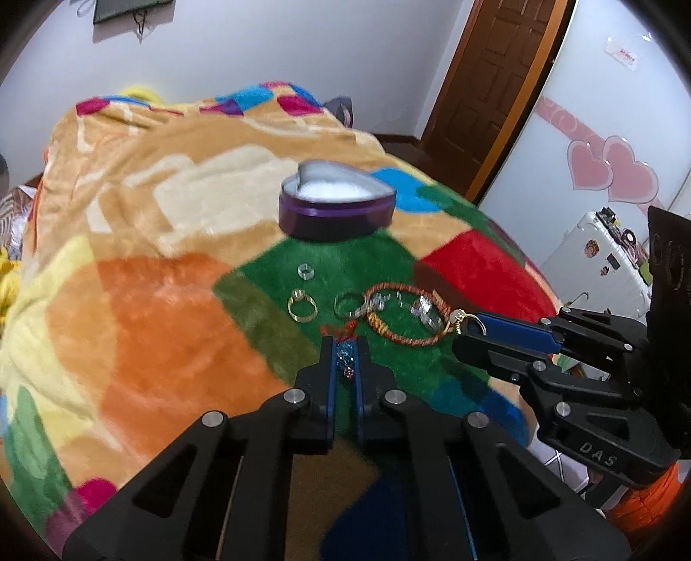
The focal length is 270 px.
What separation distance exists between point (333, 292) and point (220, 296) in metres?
0.073

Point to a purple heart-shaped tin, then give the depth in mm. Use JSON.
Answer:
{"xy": [335, 205], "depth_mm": 191}

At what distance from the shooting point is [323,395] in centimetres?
8.0

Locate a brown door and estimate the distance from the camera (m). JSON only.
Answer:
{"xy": [488, 73], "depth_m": 1.217}

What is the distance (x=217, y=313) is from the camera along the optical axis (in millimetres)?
128

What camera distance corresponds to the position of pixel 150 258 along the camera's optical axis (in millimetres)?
150

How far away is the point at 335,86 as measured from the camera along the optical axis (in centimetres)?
132.6

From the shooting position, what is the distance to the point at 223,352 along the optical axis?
0.372 feet

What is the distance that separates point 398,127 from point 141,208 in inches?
83.43

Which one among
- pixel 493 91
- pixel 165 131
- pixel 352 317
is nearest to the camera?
pixel 352 317

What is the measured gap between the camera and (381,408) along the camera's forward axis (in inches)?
2.98

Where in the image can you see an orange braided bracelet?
(404,320)

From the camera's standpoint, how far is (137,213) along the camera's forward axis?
18.6cm

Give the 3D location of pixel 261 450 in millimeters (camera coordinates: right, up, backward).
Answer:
(-21, -43, -54)

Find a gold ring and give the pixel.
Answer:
[302, 305]

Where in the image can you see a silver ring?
(348, 305)

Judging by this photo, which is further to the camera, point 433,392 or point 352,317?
point 352,317

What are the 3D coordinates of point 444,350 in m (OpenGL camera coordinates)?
(0.063, -0.046, -0.157)

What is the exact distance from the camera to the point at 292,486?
0.274ft

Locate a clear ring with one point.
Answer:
(306, 271)

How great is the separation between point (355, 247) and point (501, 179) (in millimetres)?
1140

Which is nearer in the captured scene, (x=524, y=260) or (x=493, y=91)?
(x=524, y=260)

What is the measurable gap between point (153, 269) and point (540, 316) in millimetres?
331
